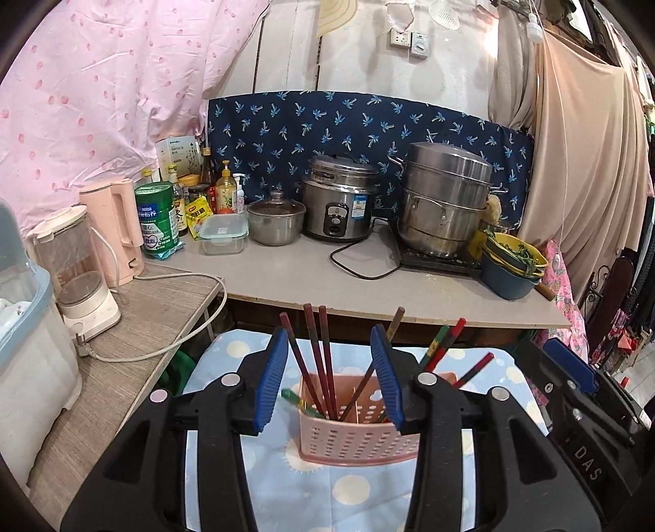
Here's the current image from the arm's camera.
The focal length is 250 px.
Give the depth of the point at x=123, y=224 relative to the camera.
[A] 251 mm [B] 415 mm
B
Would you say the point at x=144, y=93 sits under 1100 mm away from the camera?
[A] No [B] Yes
B
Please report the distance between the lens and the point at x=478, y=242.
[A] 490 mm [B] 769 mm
B
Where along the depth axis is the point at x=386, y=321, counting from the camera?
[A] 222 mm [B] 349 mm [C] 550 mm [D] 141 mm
C
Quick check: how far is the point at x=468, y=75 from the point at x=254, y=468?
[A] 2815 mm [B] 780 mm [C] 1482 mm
C
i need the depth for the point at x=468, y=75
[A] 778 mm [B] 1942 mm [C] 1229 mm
A
